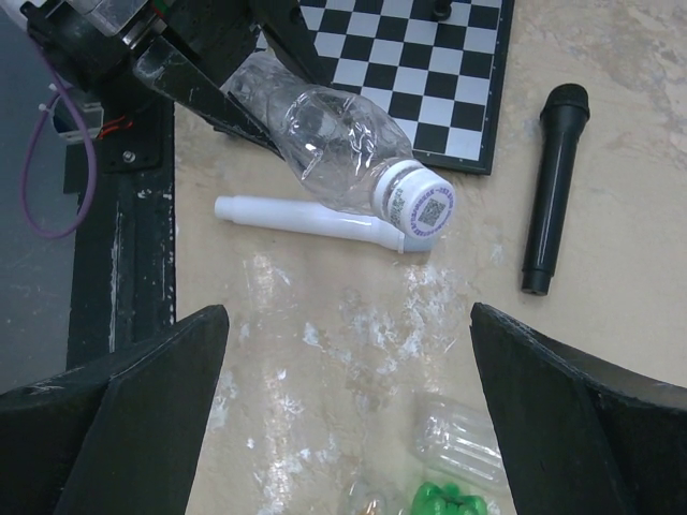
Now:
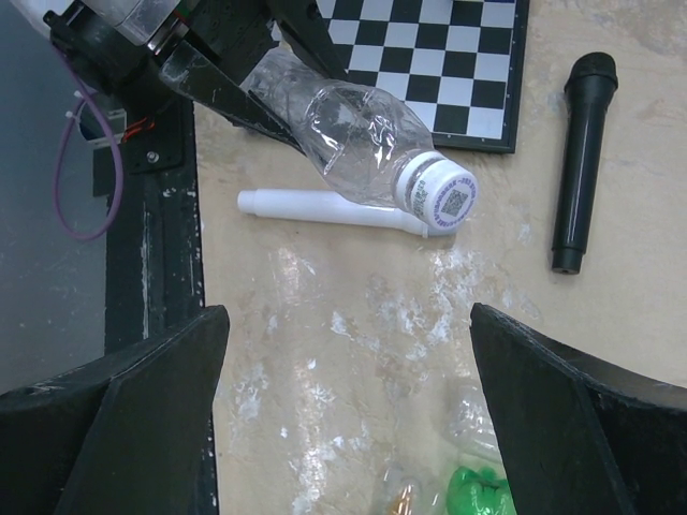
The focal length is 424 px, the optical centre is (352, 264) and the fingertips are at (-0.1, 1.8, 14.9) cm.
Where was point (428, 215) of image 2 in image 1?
[404, 224]
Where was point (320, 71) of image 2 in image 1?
[301, 76]
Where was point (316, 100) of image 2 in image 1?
[296, 104]
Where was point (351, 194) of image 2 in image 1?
[329, 201]
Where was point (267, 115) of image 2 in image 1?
[247, 118]
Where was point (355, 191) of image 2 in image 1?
[333, 198]
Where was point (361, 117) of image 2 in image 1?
[341, 123]
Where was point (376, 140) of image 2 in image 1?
[355, 146]
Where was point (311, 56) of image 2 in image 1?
[293, 60]
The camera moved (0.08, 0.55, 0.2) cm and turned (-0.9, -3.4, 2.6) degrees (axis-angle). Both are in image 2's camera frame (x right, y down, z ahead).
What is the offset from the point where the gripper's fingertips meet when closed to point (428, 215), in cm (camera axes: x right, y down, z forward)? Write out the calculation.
In image 1: (404, 224)
Lens distortion: small
Without the rotation = (404, 224) rotated by (0.9, 3.4, -2.6) degrees = (428, 214)
Disparity in y = 214 − 215 = -1 px, too small to triangulate
Depth ≈ 18.6 cm
Right of the camera = (x − centre x) × depth / focal length = (428 − 352) × 18.6 / 424 = 3.3 cm
Down from the camera = (y − centre y) × depth / focal length = (215 − 264) × 18.6 / 424 = -2.1 cm
Offset = (right, down, depth) − fingertips = (3.3, -2.1, 18.6) − (-0.1, 1.8, 14.9) = (3.4, -3.9, 3.7) cm
If I closed now, would that point be between the fingertips? no
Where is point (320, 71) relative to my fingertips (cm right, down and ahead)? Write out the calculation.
In image 1: (301, 76)
Lens distortion: small
Without the rotation = (301, 76) rotated by (0.9, 3.4, -2.6) degrees = (317, 71)
Disparity in x = 317 − 320 = -3 px, too small to triangulate
Depth ≈ 24.8 cm
Right of the camera = (x − centre x) × depth / focal length = (320 − 352) × 24.8 / 424 = -1.9 cm
Down from the camera = (y − centre y) × depth / focal length = (71 − 264) × 24.8 / 424 = -11.3 cm
Offset = (right, down, depth) − fingertips = (-1.9, -11.3, 24.8) − (-0.1, 1.8, 14.9) = (-1.8, -13.1, 9.9) cm
If I closed now, would that point be between the fingertips? no
